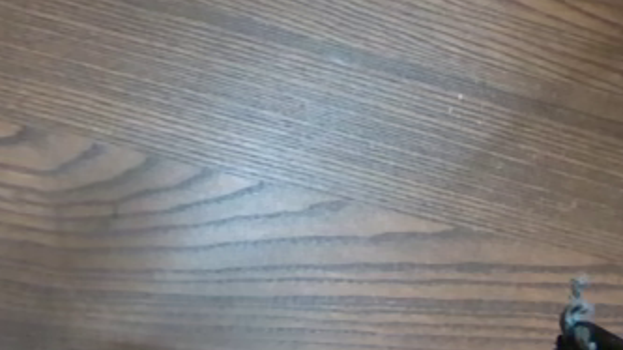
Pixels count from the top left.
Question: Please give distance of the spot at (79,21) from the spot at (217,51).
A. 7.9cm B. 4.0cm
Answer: A. 7.9cm

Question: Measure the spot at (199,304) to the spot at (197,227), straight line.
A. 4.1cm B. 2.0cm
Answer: A. 4.1cm

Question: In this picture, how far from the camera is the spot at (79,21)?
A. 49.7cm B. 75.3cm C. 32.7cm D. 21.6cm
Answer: C. 32.7cm

